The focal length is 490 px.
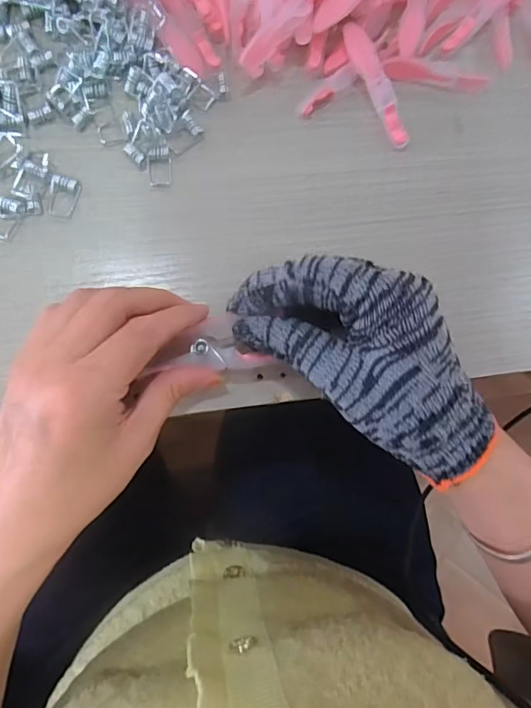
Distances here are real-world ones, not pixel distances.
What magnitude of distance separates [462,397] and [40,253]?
234 mm

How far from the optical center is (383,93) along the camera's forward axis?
30.0 cm

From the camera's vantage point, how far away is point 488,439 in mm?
231

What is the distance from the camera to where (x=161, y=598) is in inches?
13.91

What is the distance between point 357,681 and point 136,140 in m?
0.299

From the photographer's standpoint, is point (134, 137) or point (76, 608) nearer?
point (134, 137)

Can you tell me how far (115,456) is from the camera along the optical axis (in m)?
0.231

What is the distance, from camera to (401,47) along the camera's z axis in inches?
12.12

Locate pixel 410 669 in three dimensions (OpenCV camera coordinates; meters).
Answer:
(0.065, 0.141, 0.220)

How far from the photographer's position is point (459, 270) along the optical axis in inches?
12.11

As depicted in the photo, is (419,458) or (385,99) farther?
(385,99)

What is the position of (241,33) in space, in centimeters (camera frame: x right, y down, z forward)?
(-1.4, -19.1, 29.2)

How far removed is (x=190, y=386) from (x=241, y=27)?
0.708 feet

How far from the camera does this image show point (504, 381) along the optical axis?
1047 millimetres

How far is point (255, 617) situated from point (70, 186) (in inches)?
10.59

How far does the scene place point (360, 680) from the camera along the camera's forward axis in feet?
0.708

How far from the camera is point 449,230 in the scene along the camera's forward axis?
1.004 feet

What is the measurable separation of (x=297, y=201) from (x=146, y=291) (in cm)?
11.1

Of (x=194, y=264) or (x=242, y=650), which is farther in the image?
(x=194, y=264)

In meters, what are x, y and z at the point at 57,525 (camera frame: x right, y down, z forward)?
(-0.096, 0.079, 0.226)

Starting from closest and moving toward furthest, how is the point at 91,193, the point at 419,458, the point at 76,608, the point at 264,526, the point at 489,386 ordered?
the point at 419,458 → the point at 91,193 → the point at 76,608 → the point at 264,526 → the point at 489,386

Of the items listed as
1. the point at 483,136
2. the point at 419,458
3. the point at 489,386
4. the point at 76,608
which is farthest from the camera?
the point at 489,386

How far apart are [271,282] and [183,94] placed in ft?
0.468
